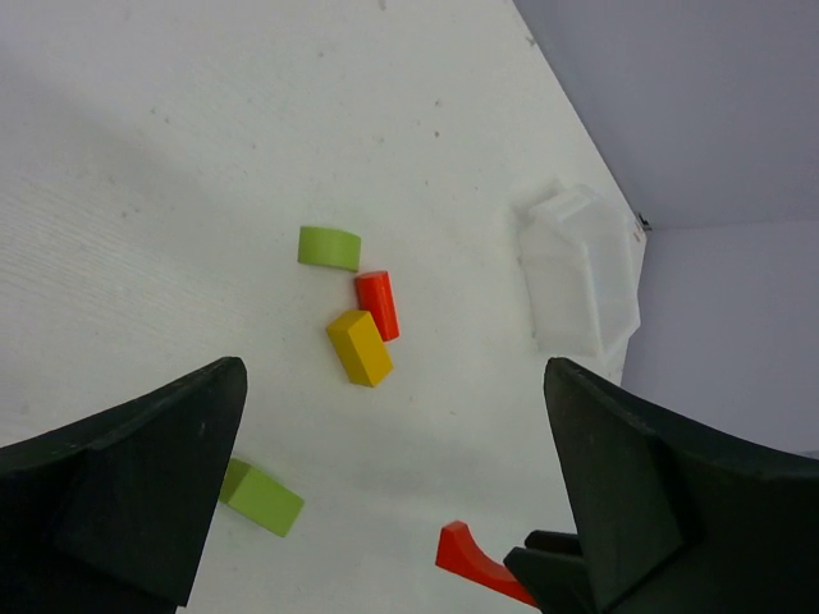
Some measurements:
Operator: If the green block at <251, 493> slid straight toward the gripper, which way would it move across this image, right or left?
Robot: Right.
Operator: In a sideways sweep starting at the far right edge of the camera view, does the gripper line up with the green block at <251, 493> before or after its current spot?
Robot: After.
